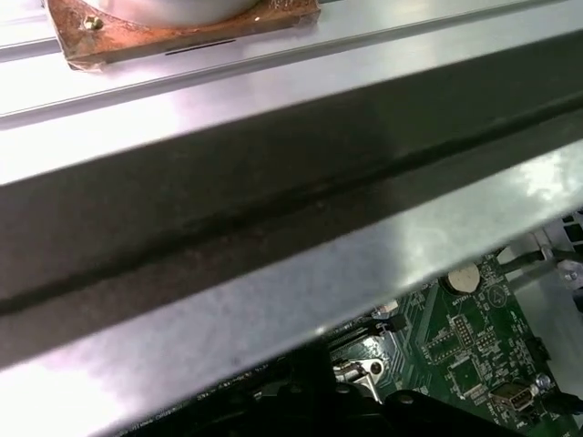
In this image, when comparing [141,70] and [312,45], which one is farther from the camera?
[312,45]

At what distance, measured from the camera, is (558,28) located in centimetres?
28.6

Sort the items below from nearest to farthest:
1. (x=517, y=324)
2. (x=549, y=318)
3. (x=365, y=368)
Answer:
(x=365, y=368) → (x=517, y=324) → (x=549, y=318)

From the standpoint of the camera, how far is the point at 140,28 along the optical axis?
0.205 metres

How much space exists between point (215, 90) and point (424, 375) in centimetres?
19.7

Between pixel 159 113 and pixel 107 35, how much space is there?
5.1cm

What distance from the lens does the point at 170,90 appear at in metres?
0.211

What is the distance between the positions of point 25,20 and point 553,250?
0.348 meters

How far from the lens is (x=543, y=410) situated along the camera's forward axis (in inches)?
7.63

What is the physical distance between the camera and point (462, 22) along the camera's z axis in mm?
269

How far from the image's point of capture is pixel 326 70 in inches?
9.29

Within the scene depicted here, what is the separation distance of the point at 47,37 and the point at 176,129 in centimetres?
8.8

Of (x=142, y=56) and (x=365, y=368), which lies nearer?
(x=365, y=368)

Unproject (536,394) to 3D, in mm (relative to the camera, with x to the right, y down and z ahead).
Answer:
(133, 93, 194)

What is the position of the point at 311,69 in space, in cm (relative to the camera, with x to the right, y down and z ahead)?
(1.5, -9.9, 23.4)

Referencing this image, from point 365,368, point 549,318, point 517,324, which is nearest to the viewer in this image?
point 365,368

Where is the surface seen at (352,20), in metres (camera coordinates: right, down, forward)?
(0.043, -0.140, 0.249)

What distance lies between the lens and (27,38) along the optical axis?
0.654 feet

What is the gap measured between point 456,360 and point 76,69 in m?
0.262

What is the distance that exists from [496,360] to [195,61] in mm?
243

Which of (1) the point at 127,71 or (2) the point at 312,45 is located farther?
(2) the point at 312,45

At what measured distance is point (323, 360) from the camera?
132 millimetres

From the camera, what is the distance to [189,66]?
216 millimetres
